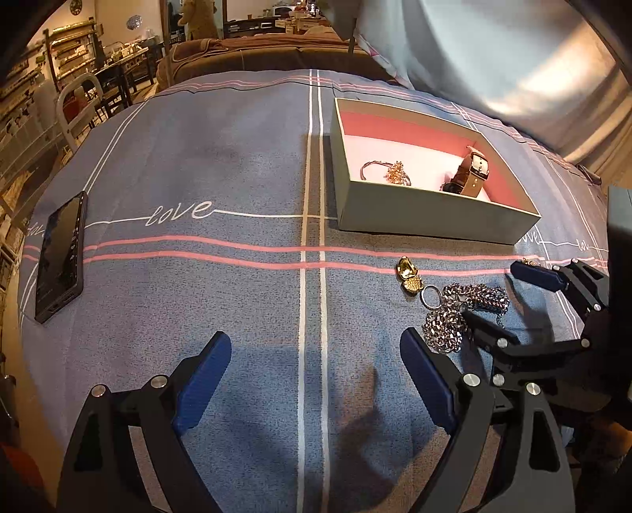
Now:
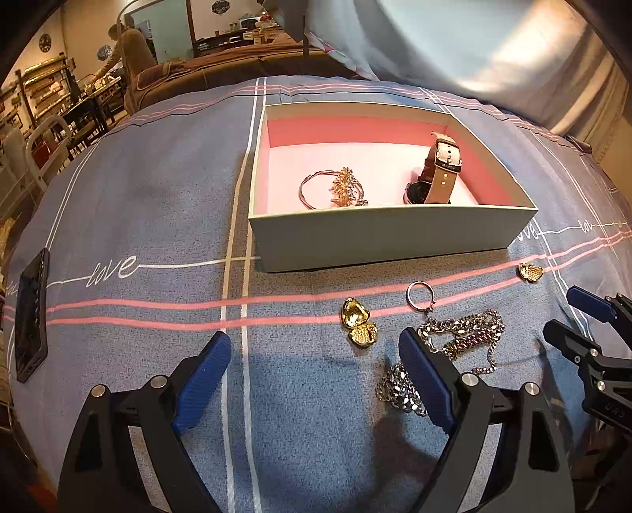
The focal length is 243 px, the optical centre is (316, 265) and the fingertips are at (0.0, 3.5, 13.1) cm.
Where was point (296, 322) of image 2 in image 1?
[364, 269]
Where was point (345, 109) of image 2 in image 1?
[395, 114]
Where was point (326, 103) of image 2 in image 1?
[379, 105]
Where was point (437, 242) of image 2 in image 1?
[465, 228]
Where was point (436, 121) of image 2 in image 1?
[468, 136]
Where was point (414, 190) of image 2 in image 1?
[448, 188]
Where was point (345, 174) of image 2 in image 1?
[398, 166]
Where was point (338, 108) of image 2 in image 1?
[390, 112]
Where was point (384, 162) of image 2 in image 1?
[426, 163]
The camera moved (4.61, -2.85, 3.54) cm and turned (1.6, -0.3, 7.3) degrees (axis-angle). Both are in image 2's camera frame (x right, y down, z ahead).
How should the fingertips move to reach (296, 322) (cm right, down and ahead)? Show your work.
Same point in image 1: (364, 269)
Lens distortion: small
Without the rotation = (364, 269) rotated by (-1.6, 0.3, -7.3) degrees = (366, 270)
Parallax in x = 366 - 296 = 70 px
Pixels from centre = 366 - 316 = 50 px
Depth = (focal length × move right - pixels from centre × move ahead) / parallax = (243 × 4.61 - 50 × 3.54) / 70 = (1120.23 - 177) / 70 = 943.23 / 70 = 13.5 cm
Right of the camera = (x - centre x) × depth / focal length = (296 - 316) × 13.5 / 243 = -1.1 cm
Down from the camera = (y - centre y) × depth / focal length = (322 - 265) × 13.5 / 243 = 3.2 cm
Offset = (right, down, depth) - fingertips = (-1.1, 3.2, 13.5) - (0.0, 3.5, 13.1) = (-1.1, -0.3, 0.4) cm
Between the fingers? maybe
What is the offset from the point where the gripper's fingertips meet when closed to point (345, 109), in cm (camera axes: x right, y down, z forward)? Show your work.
Same point in image 1: (395, 114)
Lens distortion: too large to triangulate
Depth ≈ 19.4 cm
Right of the camera ≈ 2.7 cm
Down from the camera ≈ -14.7 cm
Offset = (right, down, depth) - fingertips = (2.7, -14.7, 19.4) - (0.0, 3.5, 13.1) = (2.7, -18.2, 6.3) cm
Between the fingers? no
